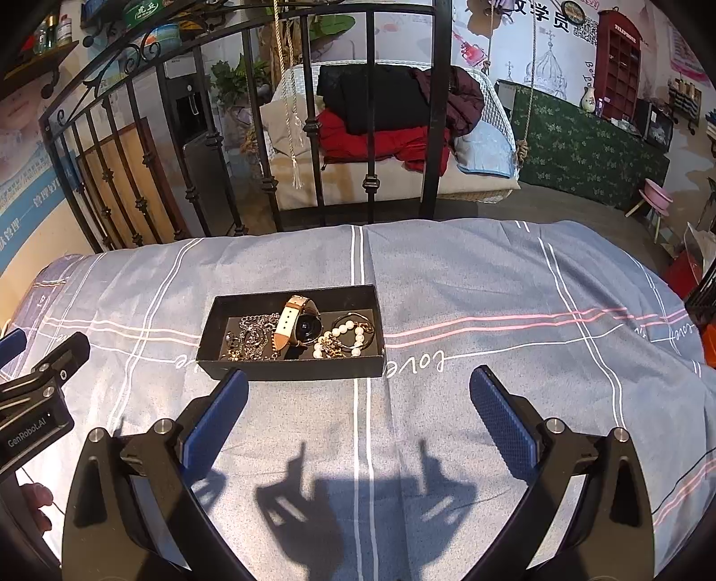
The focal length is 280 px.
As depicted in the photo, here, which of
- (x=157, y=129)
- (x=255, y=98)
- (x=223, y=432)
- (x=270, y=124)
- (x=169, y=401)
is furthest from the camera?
(x=270, y=124)

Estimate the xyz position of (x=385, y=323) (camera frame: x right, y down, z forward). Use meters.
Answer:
(0.032, 0.039, 0.316)

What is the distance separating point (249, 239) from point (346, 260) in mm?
177

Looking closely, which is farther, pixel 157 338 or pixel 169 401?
pixel 157 338

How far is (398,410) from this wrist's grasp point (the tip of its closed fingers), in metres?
0.148

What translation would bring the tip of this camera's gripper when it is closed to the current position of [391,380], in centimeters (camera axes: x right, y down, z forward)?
(3.4, 5.6, 14.1)

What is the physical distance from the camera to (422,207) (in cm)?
56.6

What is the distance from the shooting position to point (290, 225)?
1258 mm

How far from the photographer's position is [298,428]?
238 millimetres

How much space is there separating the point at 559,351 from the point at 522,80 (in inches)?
90.21

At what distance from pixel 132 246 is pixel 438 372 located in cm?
103.3

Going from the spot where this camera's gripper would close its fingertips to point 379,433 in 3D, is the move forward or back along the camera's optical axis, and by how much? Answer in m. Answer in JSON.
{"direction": "forward", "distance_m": 0.104}

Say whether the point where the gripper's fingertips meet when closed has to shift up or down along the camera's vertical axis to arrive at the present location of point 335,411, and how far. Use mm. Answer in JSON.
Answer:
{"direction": "down", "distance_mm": 83}

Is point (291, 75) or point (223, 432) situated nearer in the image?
point (223, 432)

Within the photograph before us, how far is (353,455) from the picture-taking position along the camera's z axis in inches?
8.59

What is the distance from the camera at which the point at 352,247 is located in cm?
40.6

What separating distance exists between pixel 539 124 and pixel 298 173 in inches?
65.47

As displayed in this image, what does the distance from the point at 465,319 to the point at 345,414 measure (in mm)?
170

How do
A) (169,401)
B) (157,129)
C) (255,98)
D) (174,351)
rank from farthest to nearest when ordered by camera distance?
1. (157,129)
2. (255,98)
3. (174,351)
4. (169,401)

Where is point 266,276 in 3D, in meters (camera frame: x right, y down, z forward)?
(-0.128, -0.018, 0.375)

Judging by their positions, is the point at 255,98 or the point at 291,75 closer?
the point at 255,98

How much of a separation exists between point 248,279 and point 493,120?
132.0cm

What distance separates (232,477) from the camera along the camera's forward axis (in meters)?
0.198

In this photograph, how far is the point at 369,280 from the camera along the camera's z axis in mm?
363

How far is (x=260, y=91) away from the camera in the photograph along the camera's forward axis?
142.5cm

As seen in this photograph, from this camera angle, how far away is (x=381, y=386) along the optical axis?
10.54 inches

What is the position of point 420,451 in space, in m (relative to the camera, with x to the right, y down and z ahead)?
(0.057, 0.148, 0.215)
